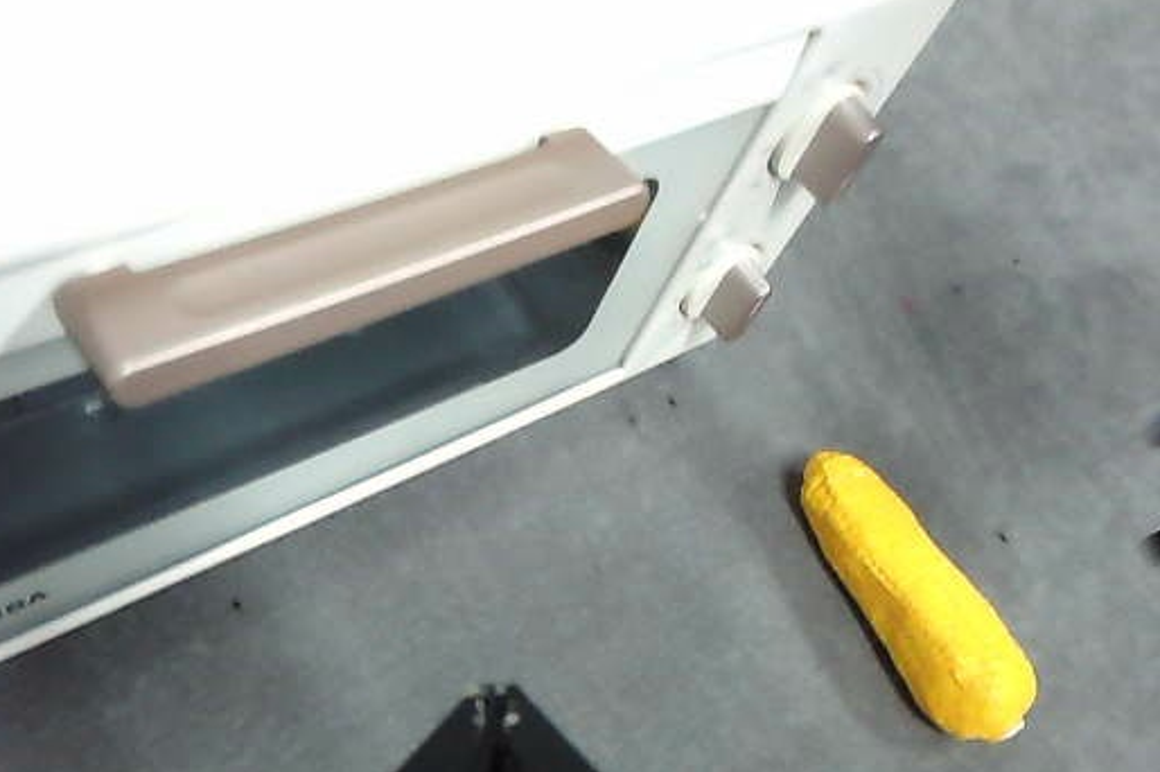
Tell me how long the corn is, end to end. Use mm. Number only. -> 134
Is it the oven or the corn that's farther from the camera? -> corn
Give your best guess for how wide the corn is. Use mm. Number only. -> 42
